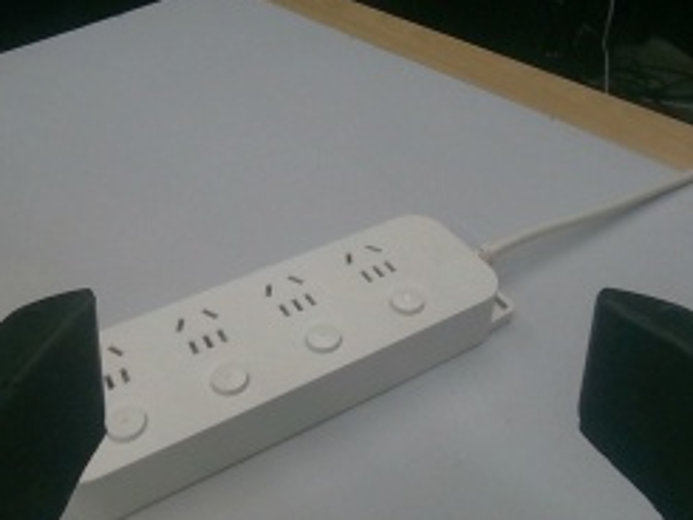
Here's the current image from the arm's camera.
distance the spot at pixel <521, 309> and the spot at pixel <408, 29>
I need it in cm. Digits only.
37

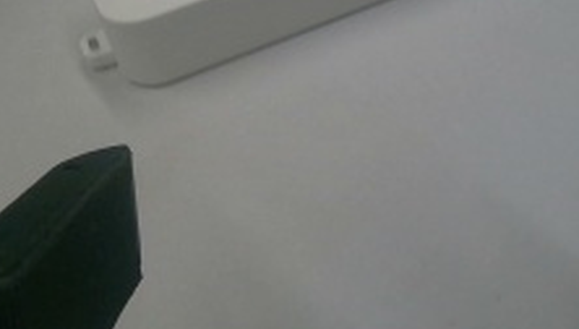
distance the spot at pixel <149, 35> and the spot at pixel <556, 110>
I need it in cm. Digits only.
15

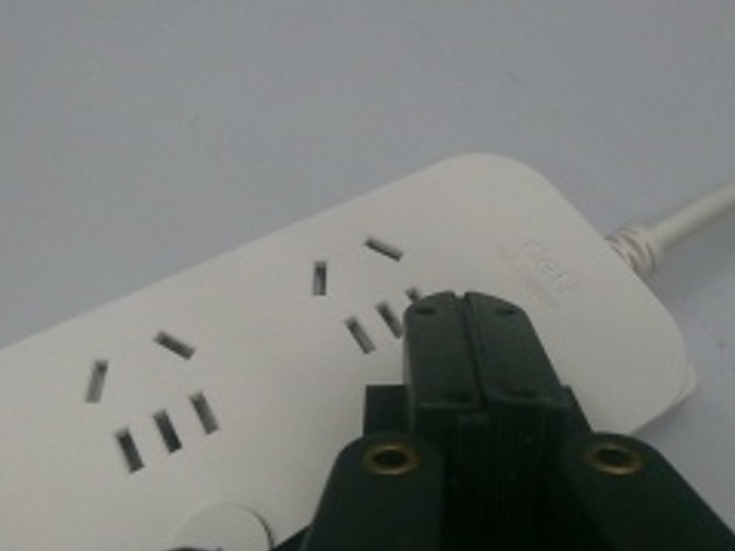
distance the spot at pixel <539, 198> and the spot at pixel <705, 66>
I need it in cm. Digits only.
11

